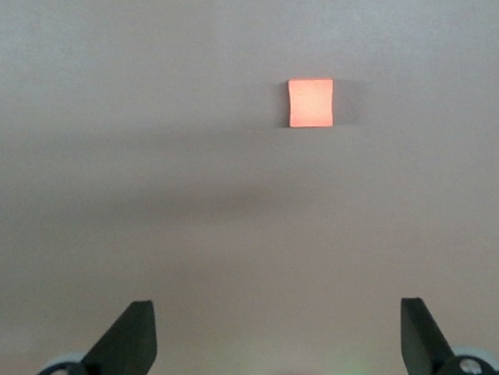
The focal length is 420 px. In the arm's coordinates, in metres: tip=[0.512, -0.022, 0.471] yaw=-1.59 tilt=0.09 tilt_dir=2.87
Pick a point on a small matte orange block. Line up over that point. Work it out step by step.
Small matte orange block: at (309, 94)
Spot straight below the gripper: (302, 129)
Error right in the picture ≈ 0.012 m
Error up in the picture ≈ 0.055 m
Picture right, in the arm's axes = (cos(yaw), sin(yaw)) = (cos(-1.59), sin(-1.59)) = (-0.019, -1.000)
Picture up, in the arm's axes = (-sin(yaw), cos(yaw)) = (1.000, -0.019)
Move = error right × picture right + error up × picture up = 0.012 × (-0.019, -1.000) + 0.055 × (1.000, -0.019) = (0.055, -0.013) m
Target = tip + move = (0.512, -0.022) + (0.055, -0.013) = (0.567, -0.035) m
Length of the move = √(0.055² + (-0.013)²) = 0.057 m
Lined up before the move (within 0.02 m)? 0.057 ≥ 0.02, so no
